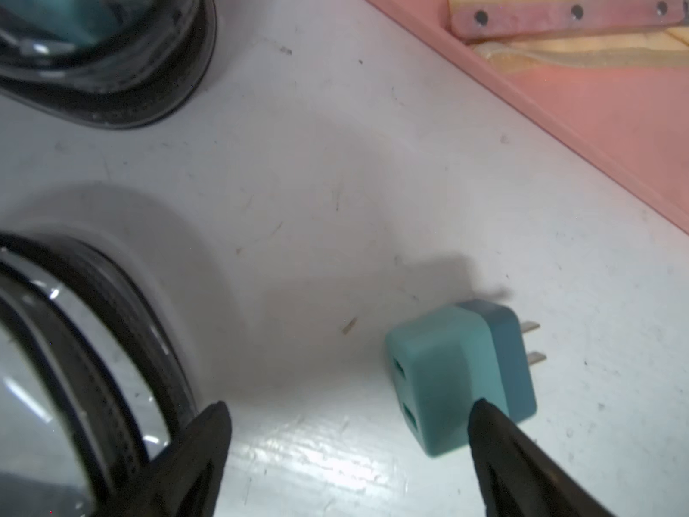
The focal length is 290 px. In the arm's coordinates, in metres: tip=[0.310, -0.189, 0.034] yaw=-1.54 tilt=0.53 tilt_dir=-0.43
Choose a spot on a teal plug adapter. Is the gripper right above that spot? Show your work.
Teal plug adapter: pixel (460, 376)
Going straight down, the gripper lands at: (334, 386)
Error right in the picture ≈ 0.038 m
Error up in the picture ≈ 0.011 m
Picture right, in the arm's axes = (cos(yaw), sin(yaw)) = (cos(-1.54), sin(-1.54)) = (0.031, -1.000)
Picture up, in the arm's axes = (-sin(yaw), cos(yaw)) = (1.000, 0.031)
Move = error right × picture right + error up × picture up = 0.038 × (0.031, -1.000) + 0.011 × (1.000, 0.031) = (0.012, -0.038) m
New position = tip + move = (0.310, -0.189) + (0.012, -0.038) = (0.322, -0.227) m
Distance to move = √(0.012² + (-0.038)²) = 0.040 m
Lined up (within 0.02 m)? 0.040 ≥ 0.02, so no
